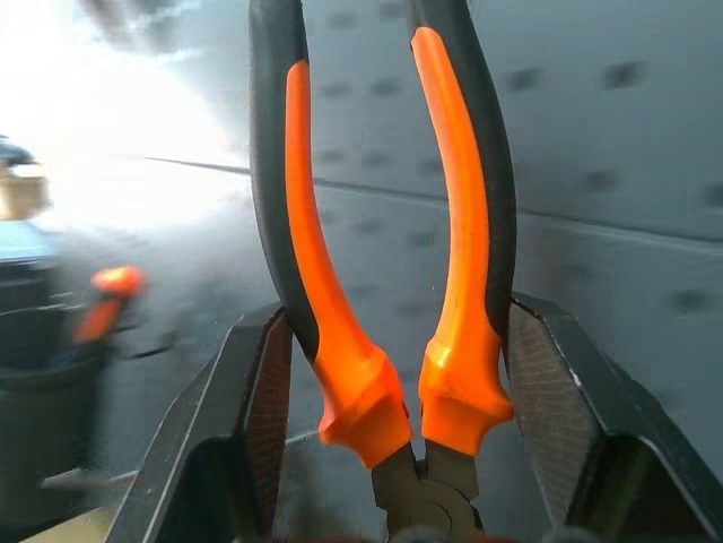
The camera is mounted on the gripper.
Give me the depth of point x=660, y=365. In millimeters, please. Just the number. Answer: 108
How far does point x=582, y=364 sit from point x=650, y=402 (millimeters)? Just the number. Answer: 10
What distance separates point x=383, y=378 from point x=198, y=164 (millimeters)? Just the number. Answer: 225
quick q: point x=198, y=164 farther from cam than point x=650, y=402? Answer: Yep.
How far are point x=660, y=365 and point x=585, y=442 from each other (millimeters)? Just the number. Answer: 61
